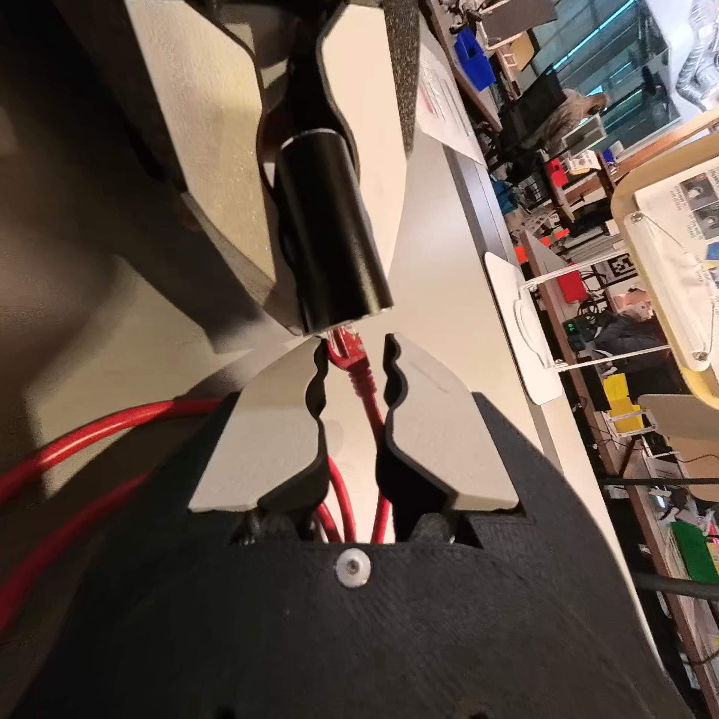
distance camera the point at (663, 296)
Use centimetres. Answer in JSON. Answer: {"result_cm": 38.0}
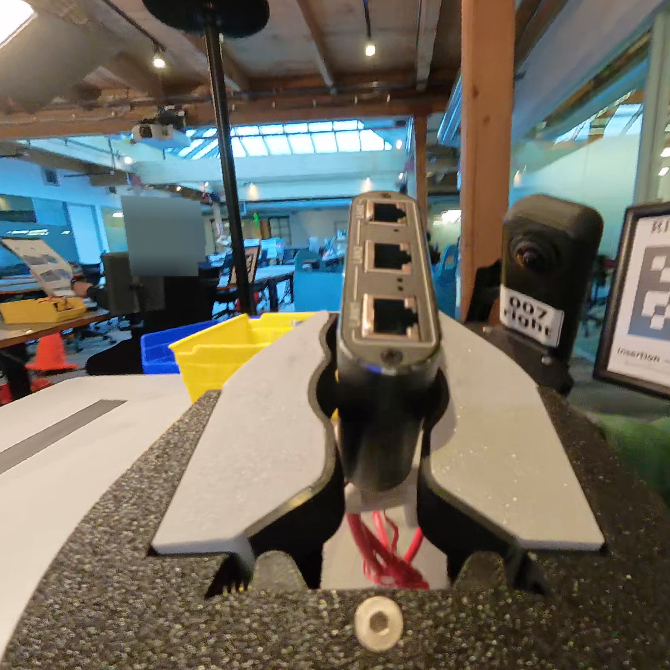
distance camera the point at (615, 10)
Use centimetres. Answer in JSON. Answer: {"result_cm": 277.8}
